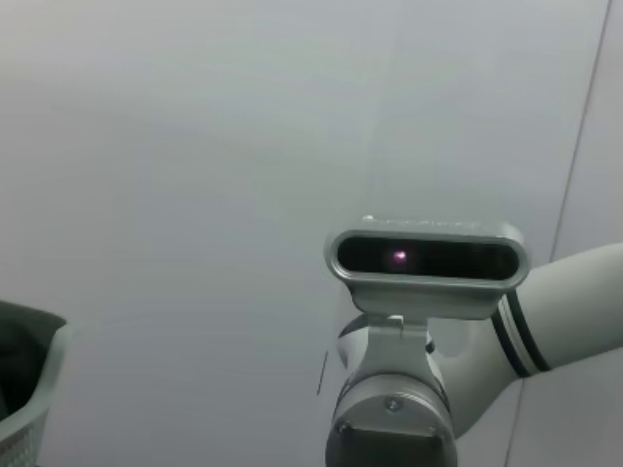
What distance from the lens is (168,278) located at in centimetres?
89.8

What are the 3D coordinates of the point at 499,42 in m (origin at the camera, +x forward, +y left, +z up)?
(0.937, -0.177, 0.182)

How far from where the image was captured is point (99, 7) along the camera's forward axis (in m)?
0.888

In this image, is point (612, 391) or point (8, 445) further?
point (612, 391)

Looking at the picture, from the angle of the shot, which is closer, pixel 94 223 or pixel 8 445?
pixel 8 445

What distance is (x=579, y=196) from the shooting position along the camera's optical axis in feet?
3.107

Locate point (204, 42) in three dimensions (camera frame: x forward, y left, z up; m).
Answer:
(0.895, 0.099, 0.178)

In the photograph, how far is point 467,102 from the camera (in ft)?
3.060

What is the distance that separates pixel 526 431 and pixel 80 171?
499mm

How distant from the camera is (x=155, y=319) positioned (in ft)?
2.945

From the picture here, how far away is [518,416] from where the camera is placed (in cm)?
97.0

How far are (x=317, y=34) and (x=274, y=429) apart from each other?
0.372m

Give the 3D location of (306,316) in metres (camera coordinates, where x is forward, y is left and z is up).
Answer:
(0.912, 0.005, -0.078)

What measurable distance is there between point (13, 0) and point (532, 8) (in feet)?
1.600

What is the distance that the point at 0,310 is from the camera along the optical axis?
21.66 inches

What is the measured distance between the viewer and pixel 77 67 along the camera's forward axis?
0.887 m

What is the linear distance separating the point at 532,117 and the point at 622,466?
352 millimetres

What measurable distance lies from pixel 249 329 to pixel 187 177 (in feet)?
0.503

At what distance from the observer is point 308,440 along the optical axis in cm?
91.7

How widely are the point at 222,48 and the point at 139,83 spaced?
8.4 cm
